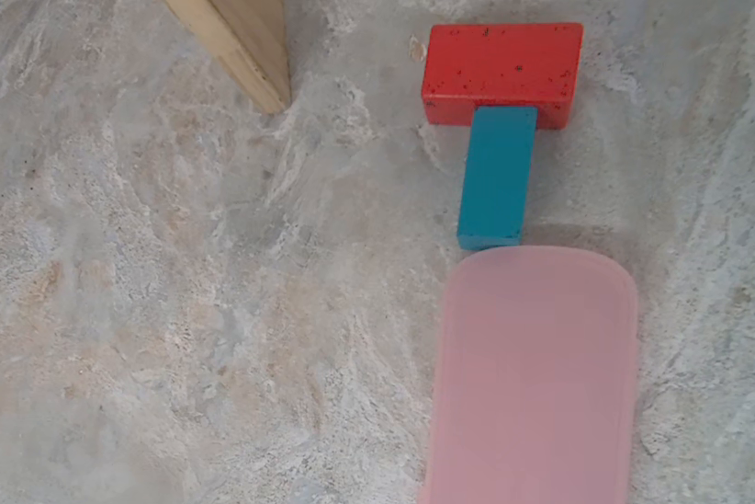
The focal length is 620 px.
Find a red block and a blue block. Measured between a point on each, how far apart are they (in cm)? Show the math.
Red block: at (488, 65), depth: about 24.8 cm
Blue block: at (500, 149), depth: about 25.0 cm
Difference in the image plane: about 3.1 cm
Depth difference = 25.0 - 24.8 = 0.2 cm
Total distance = sqrt(difference in the image plane^2 + depth difference^2) = sqrt(3.1^2 + 0.2^2) = 3.1 cm
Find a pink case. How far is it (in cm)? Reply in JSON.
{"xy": [536, 356], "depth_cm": 25.4}
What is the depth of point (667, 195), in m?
0.251
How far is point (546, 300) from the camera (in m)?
0.250
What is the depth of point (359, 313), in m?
0.290
